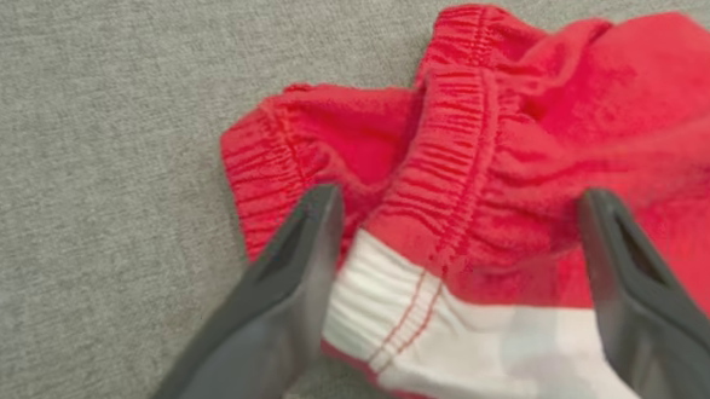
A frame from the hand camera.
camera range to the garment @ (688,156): 0.129 m
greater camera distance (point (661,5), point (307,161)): point (661,5)
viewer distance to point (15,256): 0.148 m
